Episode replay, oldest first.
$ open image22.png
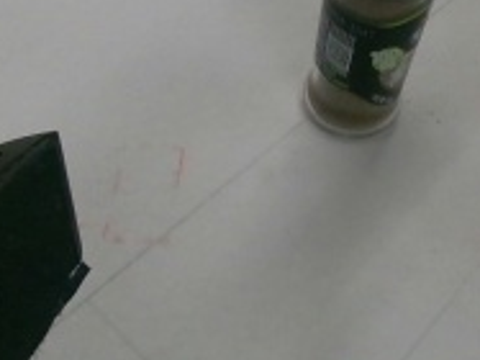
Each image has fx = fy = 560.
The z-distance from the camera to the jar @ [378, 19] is 17.9 centimeters.
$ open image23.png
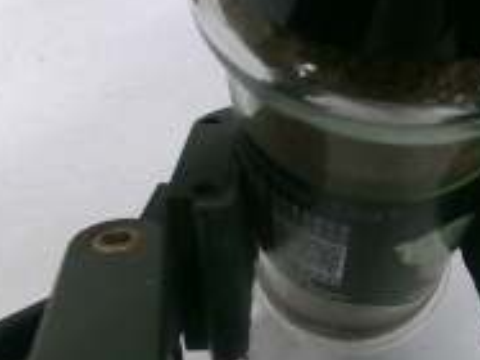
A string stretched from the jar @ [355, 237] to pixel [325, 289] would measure 2.0 centimeters.
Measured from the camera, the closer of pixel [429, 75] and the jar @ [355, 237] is pixel [429, 75].
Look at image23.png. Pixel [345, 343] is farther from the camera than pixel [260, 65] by 5.9 centimeters.
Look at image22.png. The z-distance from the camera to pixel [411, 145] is 22.5 centimeters.
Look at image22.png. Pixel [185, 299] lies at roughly 18.9 centimeters from the camera.
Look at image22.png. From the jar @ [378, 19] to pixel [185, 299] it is 11.2 centimeters.
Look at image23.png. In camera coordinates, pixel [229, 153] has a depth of 9.7 centimeters.
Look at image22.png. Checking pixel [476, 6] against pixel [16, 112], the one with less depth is pixel [16, 112].
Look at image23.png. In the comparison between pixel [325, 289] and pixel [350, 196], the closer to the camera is pixel [350, 196].
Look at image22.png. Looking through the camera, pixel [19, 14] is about 26.5 centimeters away.
